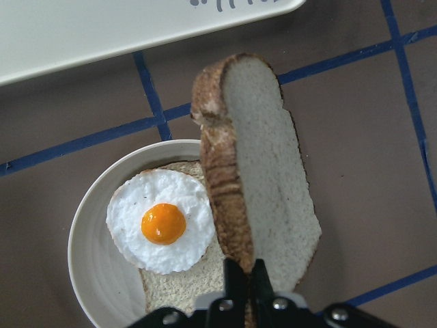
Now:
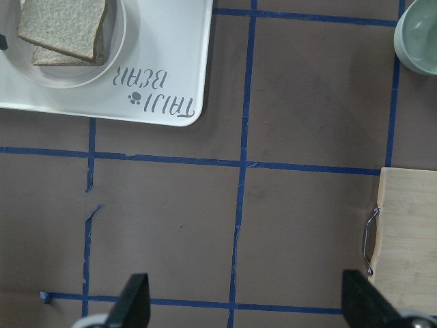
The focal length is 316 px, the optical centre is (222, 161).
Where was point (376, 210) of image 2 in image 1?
out of view
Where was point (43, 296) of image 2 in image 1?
out of view
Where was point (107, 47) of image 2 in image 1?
out of view
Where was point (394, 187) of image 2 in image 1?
out of view
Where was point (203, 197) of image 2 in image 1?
[358, 118]
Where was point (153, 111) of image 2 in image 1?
[233, 6]
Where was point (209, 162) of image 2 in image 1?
[348, 59]
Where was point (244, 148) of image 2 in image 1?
[391, 17]
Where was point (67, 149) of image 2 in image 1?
[117, 124]
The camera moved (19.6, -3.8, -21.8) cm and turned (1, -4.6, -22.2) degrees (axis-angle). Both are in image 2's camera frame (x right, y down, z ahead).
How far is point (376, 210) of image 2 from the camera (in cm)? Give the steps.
Same point in image 1: out of view, so can't triangulate
Estimated depth ~ 51.6 cm
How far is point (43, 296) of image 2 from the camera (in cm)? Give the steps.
Same point in image 1: out of view, so can't triangulate
Estimated depth ~ 51.6 cm
